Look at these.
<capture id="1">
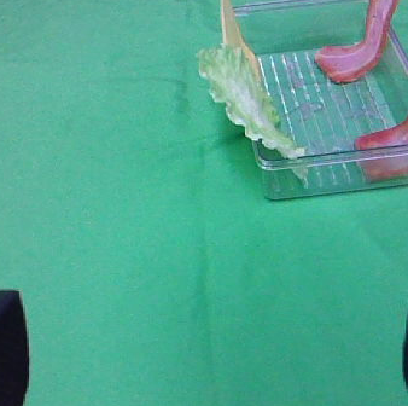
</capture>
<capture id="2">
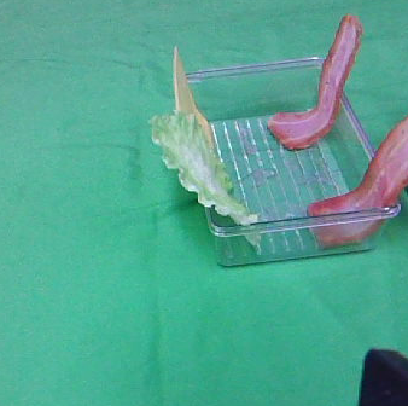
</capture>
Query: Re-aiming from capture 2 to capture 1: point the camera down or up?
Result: Down.
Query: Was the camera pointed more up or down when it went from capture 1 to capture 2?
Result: Up.
